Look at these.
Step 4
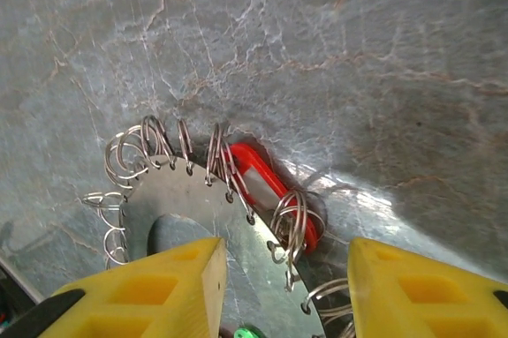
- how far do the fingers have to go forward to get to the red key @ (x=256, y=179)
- Around 37 millimeters to go.
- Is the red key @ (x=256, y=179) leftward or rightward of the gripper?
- Looks like left.
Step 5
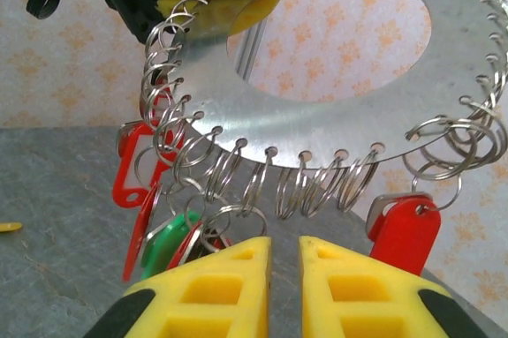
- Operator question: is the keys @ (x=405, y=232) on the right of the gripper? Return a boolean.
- True
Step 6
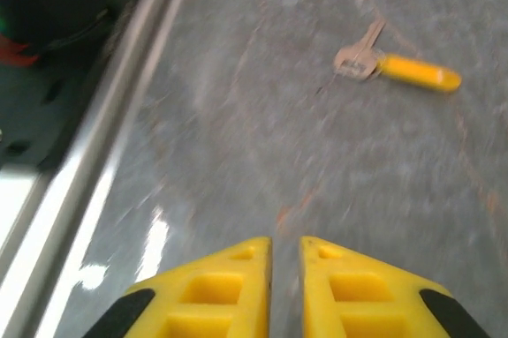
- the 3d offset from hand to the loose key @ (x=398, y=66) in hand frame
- The loose key @ (x=398, y=66) is 65 millimeters right, 14 millimeters up and 126 millimeters forward.
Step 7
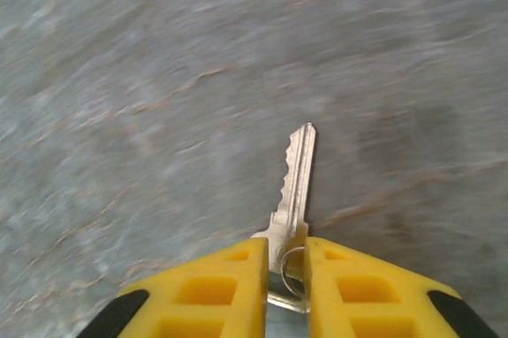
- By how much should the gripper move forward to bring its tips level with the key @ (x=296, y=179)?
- 16 millimeters from the fingertips.
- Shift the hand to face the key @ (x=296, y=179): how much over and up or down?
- You'd go 3 millimeters right and 13 millimeters up.
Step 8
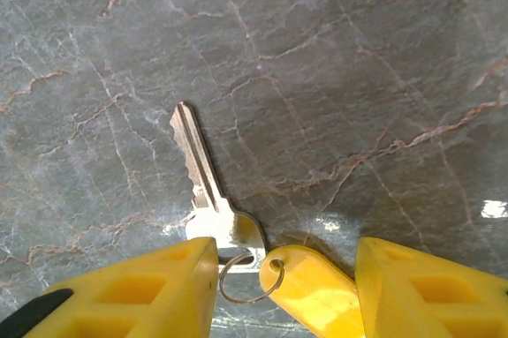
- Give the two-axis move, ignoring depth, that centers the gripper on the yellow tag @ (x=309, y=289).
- 6 millimeters right and 13 millimeters down to line up with the yellow tag @ (x=309, y=289).
